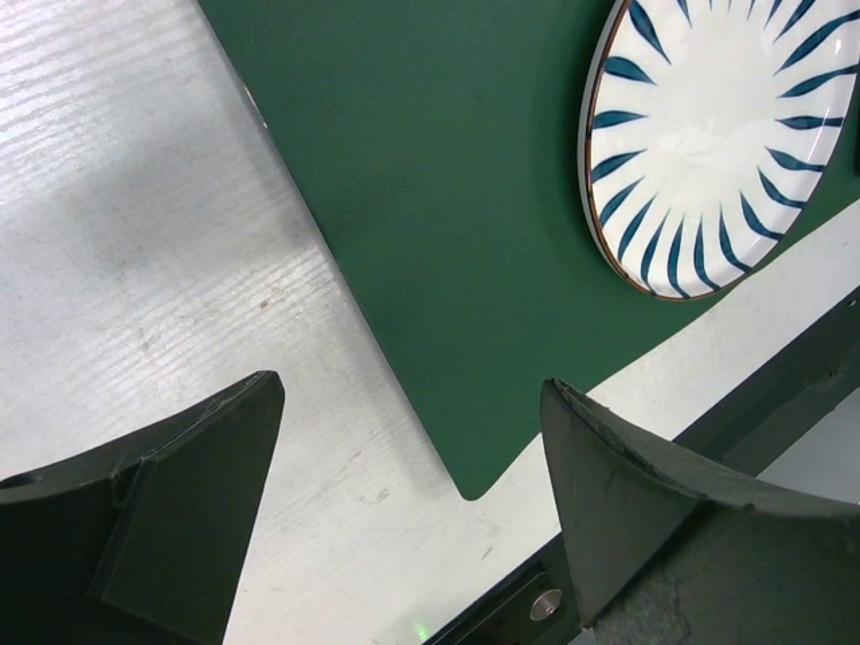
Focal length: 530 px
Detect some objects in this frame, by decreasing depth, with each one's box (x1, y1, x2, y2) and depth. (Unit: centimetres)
- white blue patterned plate: [579, 0, 860, 300], 28.4 cm
- green placemat: [202, 0, 860, 499], 22.2 cm

